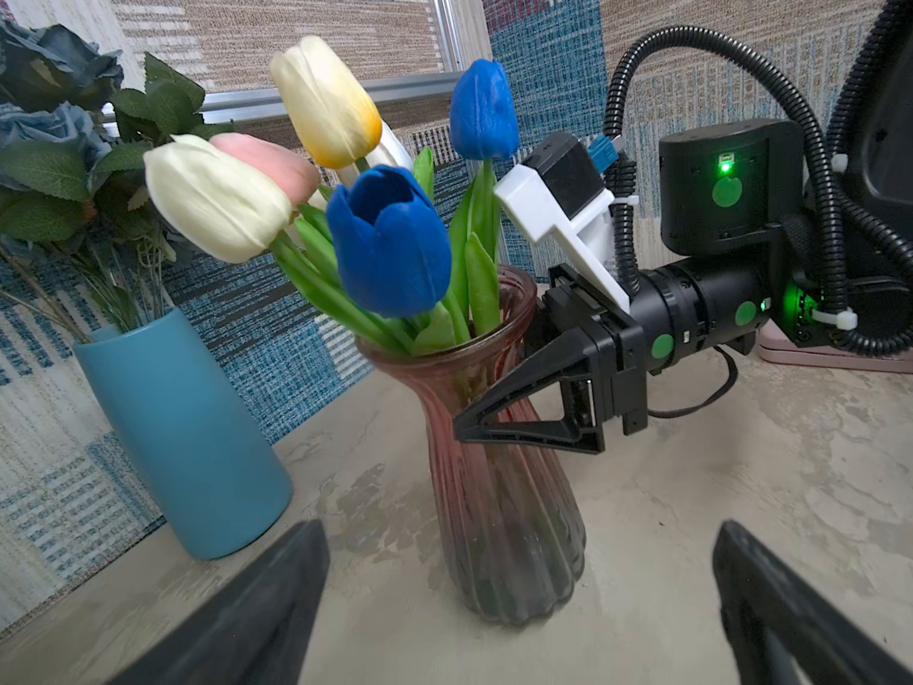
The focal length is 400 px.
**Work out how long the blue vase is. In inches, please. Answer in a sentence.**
Tip to tip, the blue vase measures about 8.3 inches.

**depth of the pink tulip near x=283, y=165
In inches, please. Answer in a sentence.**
The estimated depth of the pink tulip near x=283, y=165 from the camera is 6.6 inches.

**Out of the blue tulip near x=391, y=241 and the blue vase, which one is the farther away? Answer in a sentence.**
Comparing how far the blue tulip near x=391, y=241 and the blue vase are from the camera, the farther is the blue vase.

